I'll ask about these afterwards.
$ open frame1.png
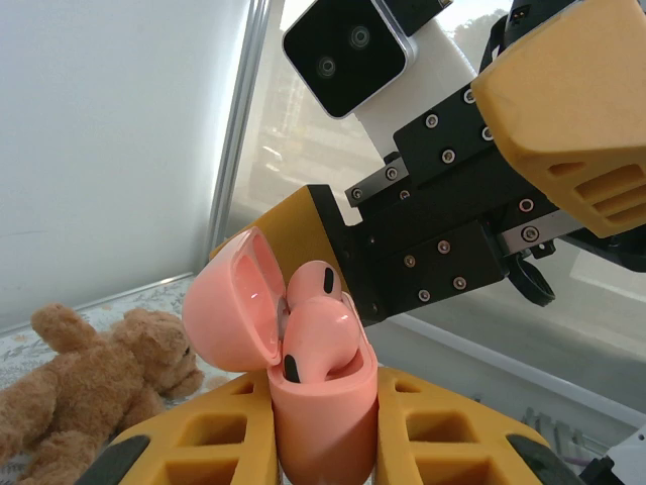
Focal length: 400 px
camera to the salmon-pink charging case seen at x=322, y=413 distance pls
68 millimetres.
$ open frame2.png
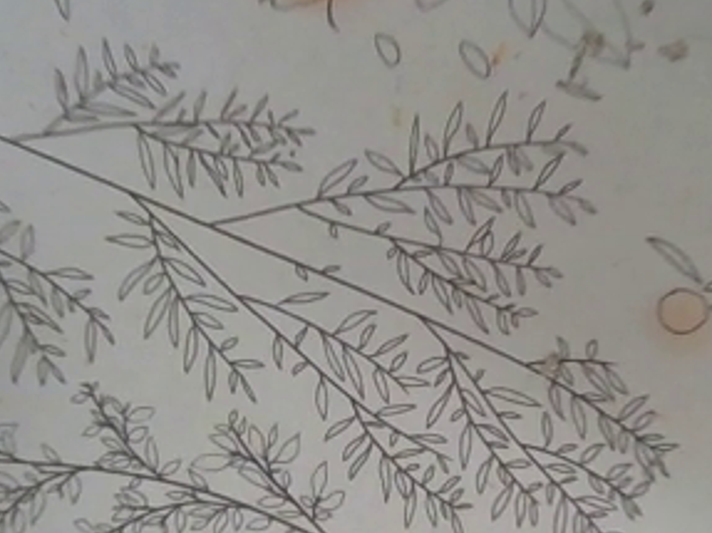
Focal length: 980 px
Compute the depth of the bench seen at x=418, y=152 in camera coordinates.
Its depth is about 177 millimetres.
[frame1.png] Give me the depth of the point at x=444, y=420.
70 millimetres from the camera.
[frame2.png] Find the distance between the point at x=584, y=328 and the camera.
169 millimetres or so.
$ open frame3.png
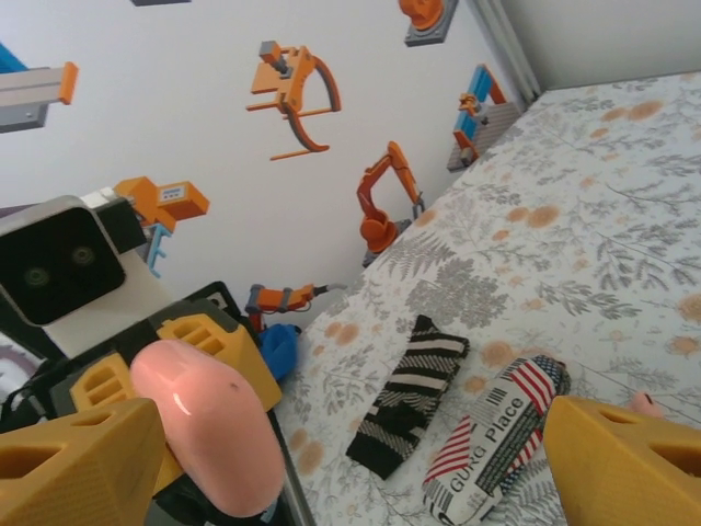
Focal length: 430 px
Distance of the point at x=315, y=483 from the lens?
Its depth is about 466 millimetres.
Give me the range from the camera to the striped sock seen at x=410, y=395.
Close to 453 millimetres.
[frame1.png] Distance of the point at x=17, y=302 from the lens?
Approximately 629 millimetres.
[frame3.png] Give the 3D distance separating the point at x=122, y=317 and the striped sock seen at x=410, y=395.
Close to 329 millimetres.
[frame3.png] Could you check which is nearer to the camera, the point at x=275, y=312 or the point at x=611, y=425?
The point at x=611, y=425, by the look of it.
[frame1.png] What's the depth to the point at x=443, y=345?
Looks like 800 millimetres.
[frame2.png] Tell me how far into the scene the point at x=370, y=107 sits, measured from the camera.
179 millimetres, roughly.
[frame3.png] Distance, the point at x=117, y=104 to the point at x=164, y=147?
Somewhere around 81 millimetres.
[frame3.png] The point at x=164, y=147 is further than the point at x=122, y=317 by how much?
Looks like 449 millimetres.
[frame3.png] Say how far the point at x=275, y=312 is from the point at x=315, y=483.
My estimate is 355 millimetres.
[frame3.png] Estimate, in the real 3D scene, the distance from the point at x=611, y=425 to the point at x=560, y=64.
Somewhere around 880 millimetres.
